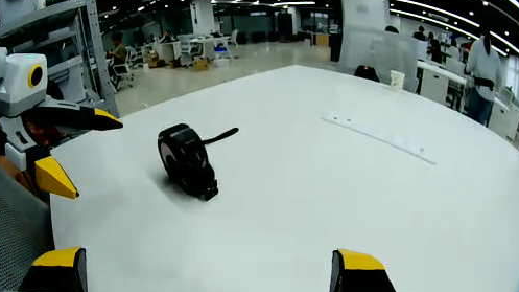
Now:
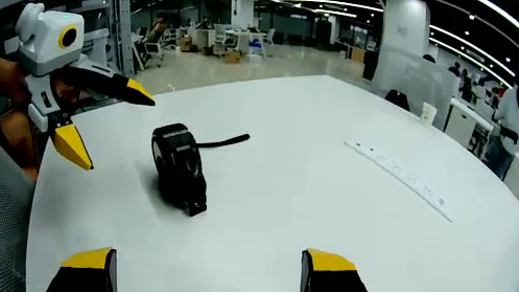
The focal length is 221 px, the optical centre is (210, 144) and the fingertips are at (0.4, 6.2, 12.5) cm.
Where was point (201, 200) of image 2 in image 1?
[213, 185]
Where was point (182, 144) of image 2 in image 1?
[189, 139]
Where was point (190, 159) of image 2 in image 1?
[198, 150]
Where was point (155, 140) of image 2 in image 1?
[162, 141]
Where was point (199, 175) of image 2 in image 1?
[207, 164]
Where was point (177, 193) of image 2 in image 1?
[190, 182]
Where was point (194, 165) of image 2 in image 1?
[202, 156]
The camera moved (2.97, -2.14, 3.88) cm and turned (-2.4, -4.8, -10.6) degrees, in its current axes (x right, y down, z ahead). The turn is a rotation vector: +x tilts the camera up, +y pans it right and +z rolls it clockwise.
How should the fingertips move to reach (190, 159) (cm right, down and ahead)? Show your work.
Same point in image 1: (198, 150)
Lens distortion: small
Without the rotation = (198, 150) rotated by (2.4, 4.8, 10.6) degrees = (216, 140)
Parallax in x = 216 − 190 = 26 px
Pixels from centre = 216 − 210 = 6 px
Depth = (focal length × move right − pixels from centre × move ahead) ÷ parallax = (221 × 2.97 − 6 × 3.88) ÷ 26 = (656.37 − 23.28) ÷ 26 = 633.09 ÷ 26 = 24.3 cm
Right of the camera = (x − centre x) × depth ÷ focal length = (190 − 210) × 24.3 ÷ 221 = -2.2 cm
Down from the camera = (y − centre y) × depth ÷ focal length = (159 − 144) × 24.3 ÷ 221 = 1.6 cm
From the fingertips = (right, down, depth) − fingertips = (-2.2, 1.6, 24.3) − (0.4, 6.2, 12.5) = (-2.6, -4.6, 11.8) cm
Is that point where the fingertips would close? no
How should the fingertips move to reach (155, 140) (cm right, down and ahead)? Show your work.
Same point in image 1: (162, 141)
Lens distortion: small
Without the rotation = (162, 141) rotated by (2.4, 4.8, 10.6) degrees = (183, 125)
Parallax in x = 183 − 155 = 28 px
Pixels from centre = 183 − 210 = -27 px
Depth = (focal length × move right − pixels from centre × move ahead) ÷ parallax = (221 × 2.97 − (-27) × 3.88) ÷ 28 = (656.37 − (-104.76)) ÷ 28 = 761.13 ÷ 28 = 27.2 cm
Right of the camera ≈ -6.9 cm
Down from the camera ≈ -0.4 cm
From the fingertips = (right, down, depth) − fingertips = (-6.9, -0.4, 27.2) − (0.4, 6.2, 12.5) = (-7.3, -6.6, 14.7) cm
Is that point where the fingertips would close? no
